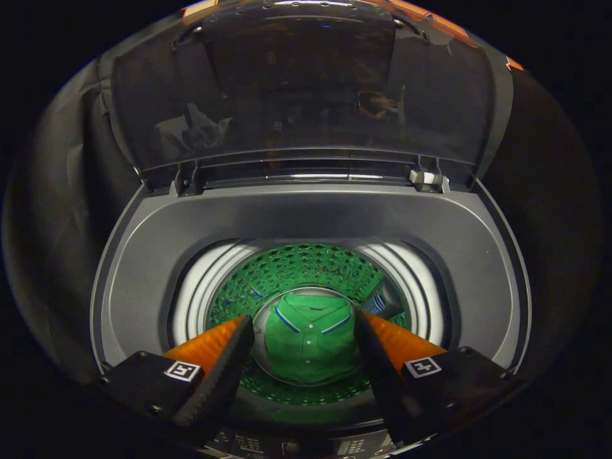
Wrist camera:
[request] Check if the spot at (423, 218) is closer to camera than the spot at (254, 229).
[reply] Yes
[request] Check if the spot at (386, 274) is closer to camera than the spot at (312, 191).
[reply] No
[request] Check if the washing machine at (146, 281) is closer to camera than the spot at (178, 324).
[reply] Yes
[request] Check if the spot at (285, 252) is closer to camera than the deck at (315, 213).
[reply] No
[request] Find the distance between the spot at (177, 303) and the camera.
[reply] 7.7 inches
